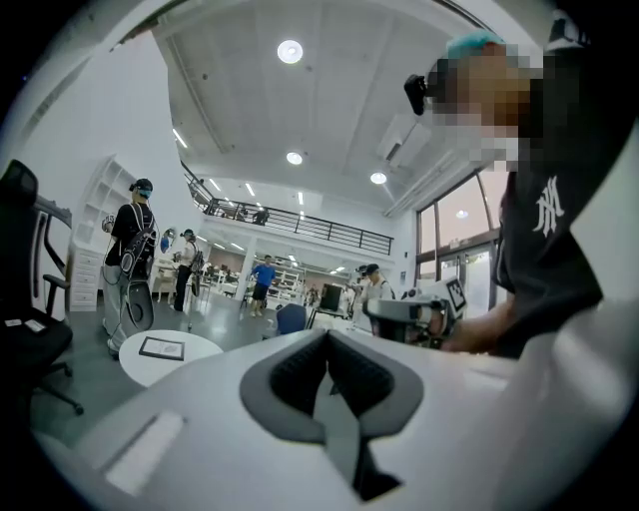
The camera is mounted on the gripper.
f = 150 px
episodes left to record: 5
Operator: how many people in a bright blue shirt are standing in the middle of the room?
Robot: There is one person in a bright blue shirt.
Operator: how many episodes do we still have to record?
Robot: There are 5 episodes left to record.
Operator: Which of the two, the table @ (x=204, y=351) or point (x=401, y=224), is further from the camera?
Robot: Point (x=401, y=224).
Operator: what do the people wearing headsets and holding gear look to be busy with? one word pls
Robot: Teleoperation
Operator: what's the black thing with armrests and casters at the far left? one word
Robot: Chair
